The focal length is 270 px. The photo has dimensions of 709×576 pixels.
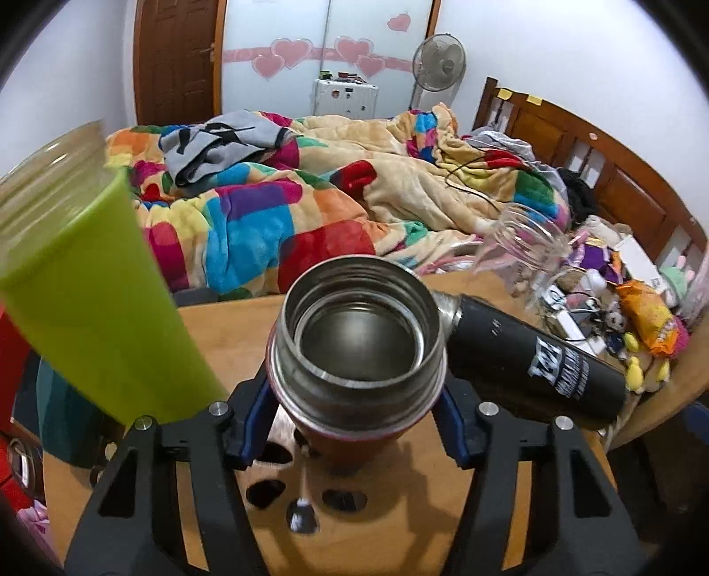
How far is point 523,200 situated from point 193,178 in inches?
31.78

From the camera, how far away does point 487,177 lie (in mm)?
636

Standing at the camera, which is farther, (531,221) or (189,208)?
(189,208)

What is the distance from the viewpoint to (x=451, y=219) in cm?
56.6

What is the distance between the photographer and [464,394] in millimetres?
83

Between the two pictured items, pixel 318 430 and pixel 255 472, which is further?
pixel 255 472

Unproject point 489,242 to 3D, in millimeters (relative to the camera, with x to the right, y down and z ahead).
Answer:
(108, -36, 199)

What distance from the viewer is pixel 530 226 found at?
17.8 cm

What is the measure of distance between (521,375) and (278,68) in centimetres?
211.9

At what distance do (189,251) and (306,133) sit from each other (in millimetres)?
692

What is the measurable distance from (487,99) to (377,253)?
4.719ft

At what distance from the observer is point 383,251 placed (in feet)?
1.549

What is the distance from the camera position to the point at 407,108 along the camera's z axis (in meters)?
1.862

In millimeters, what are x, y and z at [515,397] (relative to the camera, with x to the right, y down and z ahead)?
(119, 82, 164)

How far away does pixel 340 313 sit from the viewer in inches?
4.04

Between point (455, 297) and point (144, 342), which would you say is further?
point (455, 297)

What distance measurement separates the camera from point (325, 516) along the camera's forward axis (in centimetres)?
12.1

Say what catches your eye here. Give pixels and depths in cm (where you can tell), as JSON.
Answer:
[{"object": "red steel-lined cup", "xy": [359, 350], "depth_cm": 11.2}, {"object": "wooden table", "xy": [231, 337], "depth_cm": 20.7}, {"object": "tall green tumbler", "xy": [89, 284]}, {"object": "black flask", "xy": [532, 359], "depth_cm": 15.5}]
